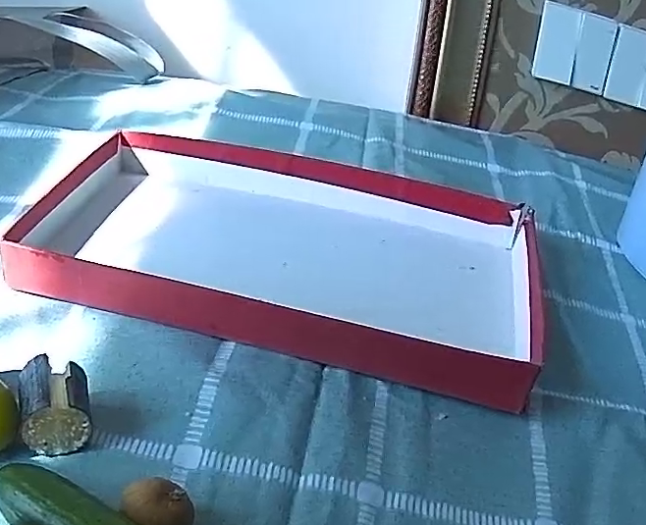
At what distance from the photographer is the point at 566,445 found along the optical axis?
383 millimetres

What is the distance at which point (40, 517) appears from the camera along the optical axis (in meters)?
0.259

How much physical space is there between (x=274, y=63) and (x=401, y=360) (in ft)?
2.032

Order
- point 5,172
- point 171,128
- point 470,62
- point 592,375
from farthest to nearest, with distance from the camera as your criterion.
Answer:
point 470,62, point 171,128, point 5,172, point 592,375

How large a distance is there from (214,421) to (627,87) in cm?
65.6

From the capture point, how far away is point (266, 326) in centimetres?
38.9

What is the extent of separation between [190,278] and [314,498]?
0.178 meters

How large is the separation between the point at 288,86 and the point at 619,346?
1.921 ft

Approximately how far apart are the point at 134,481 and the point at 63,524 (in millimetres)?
59

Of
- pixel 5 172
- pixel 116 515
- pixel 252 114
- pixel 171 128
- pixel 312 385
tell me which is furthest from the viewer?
pixel 252 114

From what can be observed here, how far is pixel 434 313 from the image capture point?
455 mm

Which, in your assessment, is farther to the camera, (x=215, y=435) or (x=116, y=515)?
(x=215, y=435)

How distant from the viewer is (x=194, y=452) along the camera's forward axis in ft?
1.093

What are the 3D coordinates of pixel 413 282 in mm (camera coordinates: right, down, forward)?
(60, 12, 481)

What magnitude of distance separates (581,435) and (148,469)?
0.239 meters

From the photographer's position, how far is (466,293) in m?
0.478

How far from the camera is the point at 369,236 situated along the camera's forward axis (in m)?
0.520

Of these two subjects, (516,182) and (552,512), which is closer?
(552,512)

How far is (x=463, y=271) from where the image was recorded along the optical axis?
19.71 inches

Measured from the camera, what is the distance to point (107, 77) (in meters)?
0.749

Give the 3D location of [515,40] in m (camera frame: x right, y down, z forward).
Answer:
(0.221, -0.249, 0.776)

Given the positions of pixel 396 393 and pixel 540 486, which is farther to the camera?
pixel 396 393

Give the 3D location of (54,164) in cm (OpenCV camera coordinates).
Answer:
(-21.0, -8.3, 55.8)
